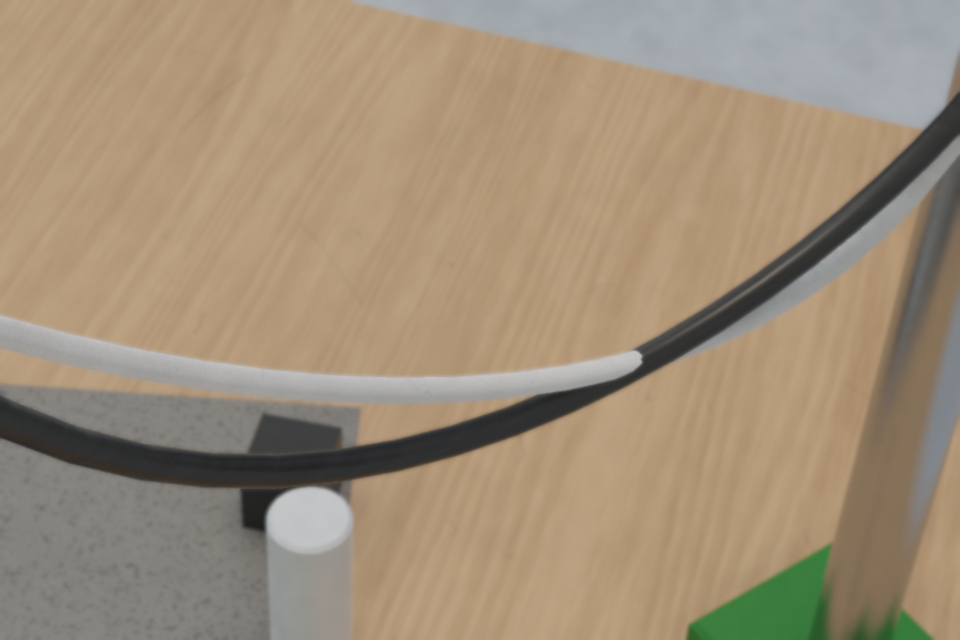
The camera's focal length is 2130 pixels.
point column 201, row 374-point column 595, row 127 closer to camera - point column 201, row 374
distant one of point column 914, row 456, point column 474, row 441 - point column 914, row 456
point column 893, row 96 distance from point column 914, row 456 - 143.4 cm
